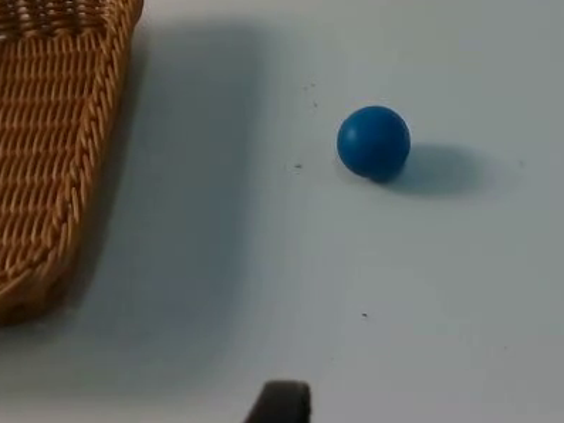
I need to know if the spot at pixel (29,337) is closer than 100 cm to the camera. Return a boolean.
true

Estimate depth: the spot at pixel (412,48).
61.3 cm

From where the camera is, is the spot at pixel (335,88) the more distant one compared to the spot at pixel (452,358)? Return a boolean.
true

